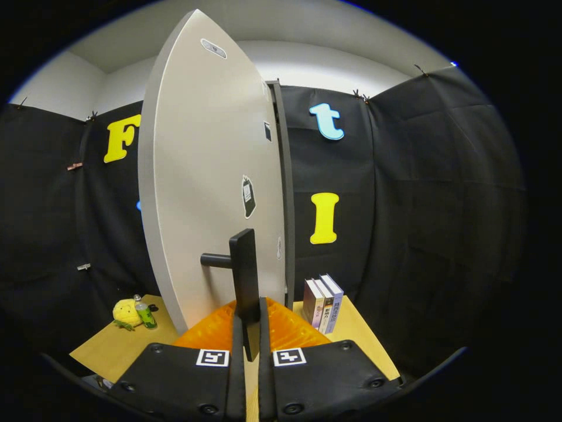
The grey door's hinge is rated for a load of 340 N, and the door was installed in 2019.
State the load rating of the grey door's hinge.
The grey door's hinge is rated for 340 N.

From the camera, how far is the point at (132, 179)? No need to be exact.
About 73 centimetres.

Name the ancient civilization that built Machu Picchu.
Machu Picchu was built by the Inca.

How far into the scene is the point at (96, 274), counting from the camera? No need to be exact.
About 67 centimetres.

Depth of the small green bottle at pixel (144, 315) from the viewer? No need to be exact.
About 49 centimetres.

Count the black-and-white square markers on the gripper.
There are two black-and-white square markers on the gripper.

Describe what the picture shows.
A black gripper reaches toward the handle of an open light grey door, with books and a yellow toy on a wooden surface and black cloth with colourful letters behind.

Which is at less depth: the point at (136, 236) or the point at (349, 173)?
The point at (136, 236).

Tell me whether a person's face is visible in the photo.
No, there isn't one.

